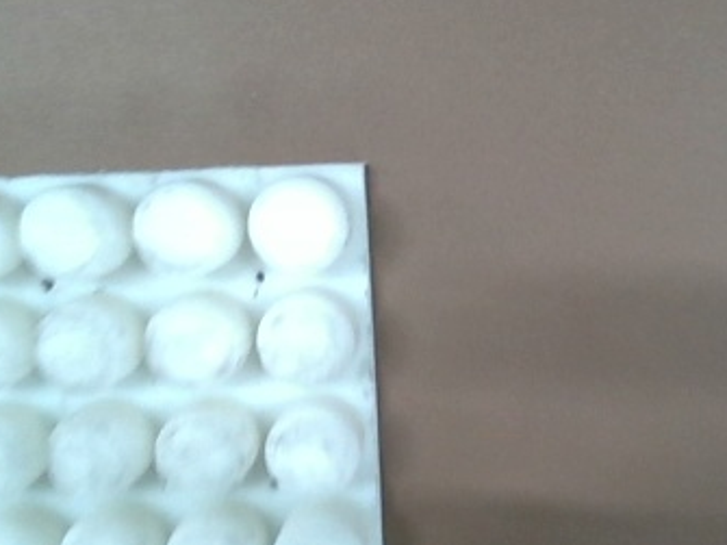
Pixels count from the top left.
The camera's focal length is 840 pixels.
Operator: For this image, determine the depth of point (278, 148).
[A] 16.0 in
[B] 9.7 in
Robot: B
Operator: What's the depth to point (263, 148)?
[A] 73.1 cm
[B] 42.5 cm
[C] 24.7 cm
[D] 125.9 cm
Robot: C
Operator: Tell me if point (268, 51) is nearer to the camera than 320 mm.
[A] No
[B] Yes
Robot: B
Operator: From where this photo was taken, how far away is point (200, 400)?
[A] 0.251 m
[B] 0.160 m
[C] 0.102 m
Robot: A
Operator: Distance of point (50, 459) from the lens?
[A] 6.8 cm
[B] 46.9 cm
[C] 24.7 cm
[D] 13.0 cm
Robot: C
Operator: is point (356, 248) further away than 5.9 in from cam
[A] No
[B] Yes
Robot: B
